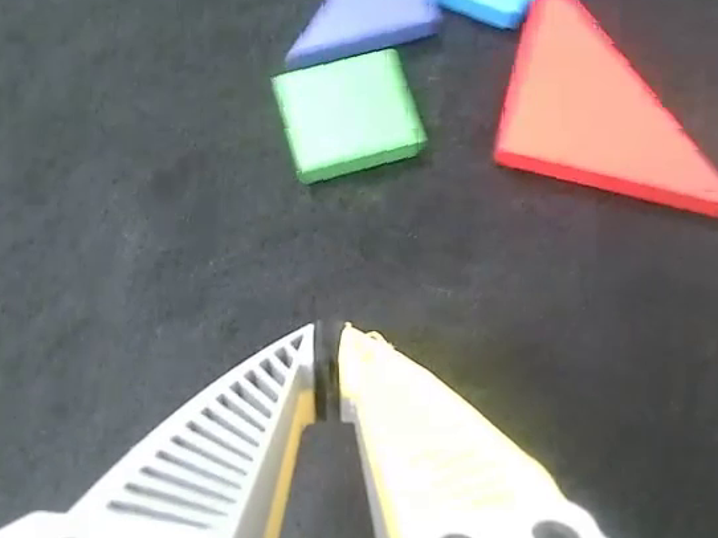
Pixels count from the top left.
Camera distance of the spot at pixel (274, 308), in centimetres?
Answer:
18.6 centimetres
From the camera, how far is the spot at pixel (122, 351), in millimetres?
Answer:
186 millimetres
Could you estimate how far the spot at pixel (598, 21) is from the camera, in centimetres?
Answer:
20.8 centimetres
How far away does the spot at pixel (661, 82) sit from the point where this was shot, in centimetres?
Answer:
19.7 centimetres
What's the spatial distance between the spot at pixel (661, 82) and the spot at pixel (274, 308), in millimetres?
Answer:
147 millimetres
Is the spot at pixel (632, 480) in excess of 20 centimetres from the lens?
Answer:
Nope
